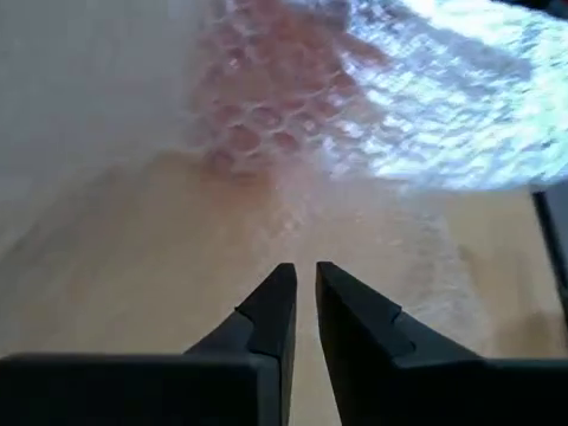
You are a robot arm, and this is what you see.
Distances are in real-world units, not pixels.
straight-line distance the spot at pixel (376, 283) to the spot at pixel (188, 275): 10.5 centimetres
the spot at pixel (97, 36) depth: 24.5 centimetres
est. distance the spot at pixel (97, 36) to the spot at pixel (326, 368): 25.9 centimetres
